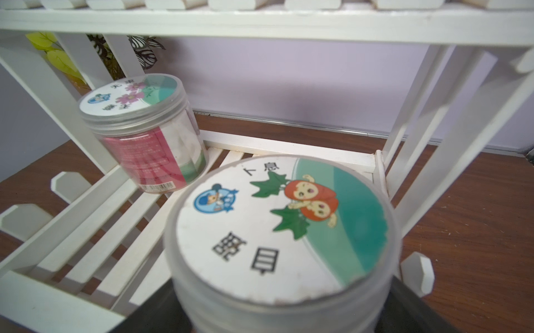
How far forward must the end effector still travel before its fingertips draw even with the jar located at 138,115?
9.0 cm
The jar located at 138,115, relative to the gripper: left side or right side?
left
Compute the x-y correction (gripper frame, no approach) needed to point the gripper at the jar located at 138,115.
11.8 cm to the left; 5.6 cm up
